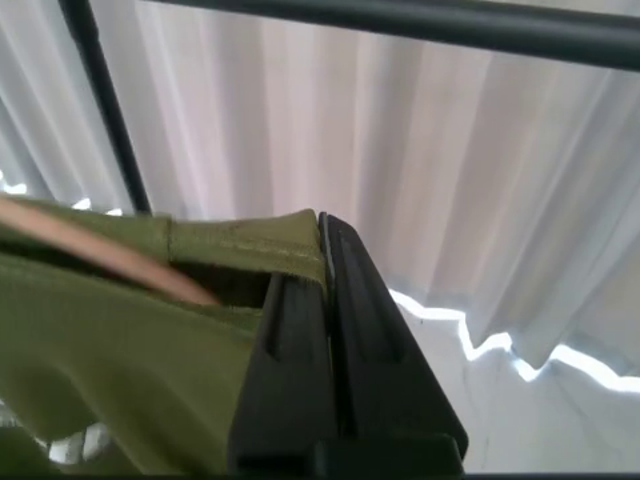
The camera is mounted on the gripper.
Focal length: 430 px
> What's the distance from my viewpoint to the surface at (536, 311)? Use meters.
Depth: 1.236 m.
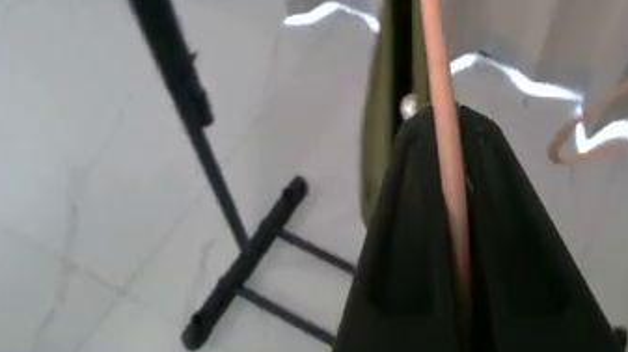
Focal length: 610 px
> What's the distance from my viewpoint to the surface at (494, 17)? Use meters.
Depth: 1.370 m.
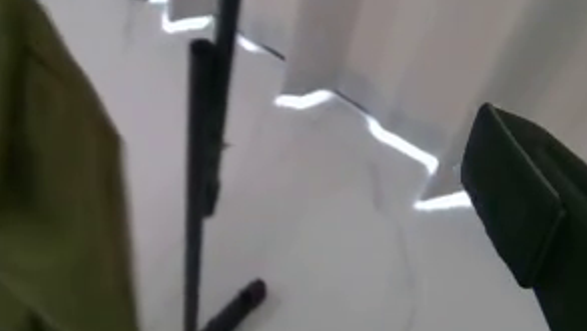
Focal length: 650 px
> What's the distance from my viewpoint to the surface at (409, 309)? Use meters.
Depth: 1.325 m.
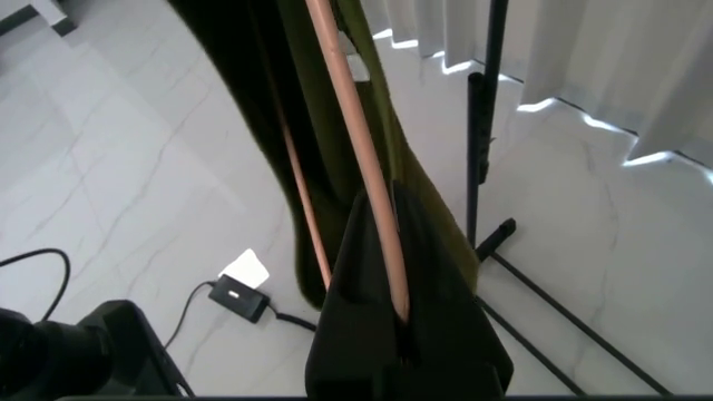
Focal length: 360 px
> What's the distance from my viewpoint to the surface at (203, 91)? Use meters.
Depth: 1.911 m.
